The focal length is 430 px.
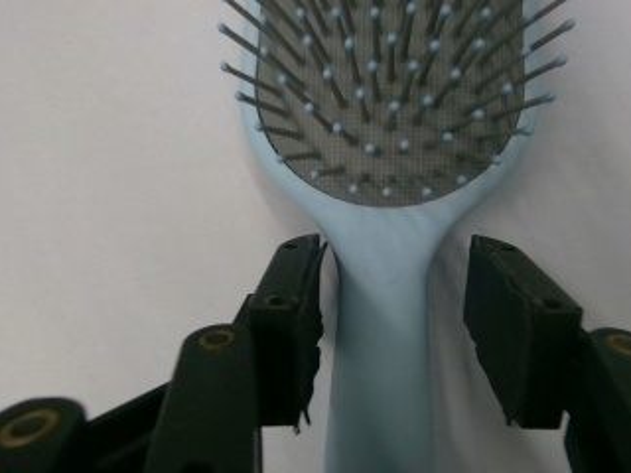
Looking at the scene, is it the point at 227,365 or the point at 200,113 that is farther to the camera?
the point at 200,113

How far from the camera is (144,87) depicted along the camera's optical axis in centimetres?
12.6

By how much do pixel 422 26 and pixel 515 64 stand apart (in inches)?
0.72

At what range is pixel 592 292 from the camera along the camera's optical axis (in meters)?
0.101

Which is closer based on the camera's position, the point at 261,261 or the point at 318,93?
the point at 318,93

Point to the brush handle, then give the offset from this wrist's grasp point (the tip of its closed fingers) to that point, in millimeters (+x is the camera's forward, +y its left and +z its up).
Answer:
(383,326), offset (-27, 5, -9)

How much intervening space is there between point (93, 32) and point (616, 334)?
5.91 inches

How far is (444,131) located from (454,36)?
17mm

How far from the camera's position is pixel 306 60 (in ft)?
0.271

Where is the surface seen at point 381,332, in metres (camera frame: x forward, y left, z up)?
(0.085, -0.013, -0.019)

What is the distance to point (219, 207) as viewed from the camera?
11.9cm

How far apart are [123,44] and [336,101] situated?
8.1cm

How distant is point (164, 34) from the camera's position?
4.98 inches

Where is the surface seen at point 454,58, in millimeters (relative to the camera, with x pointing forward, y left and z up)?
(77, -26, 33)

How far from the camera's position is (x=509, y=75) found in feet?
0.254

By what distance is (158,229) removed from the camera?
0.400 feet

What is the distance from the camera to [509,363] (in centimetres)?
7.0

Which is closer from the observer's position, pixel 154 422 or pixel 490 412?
pixel 154 422
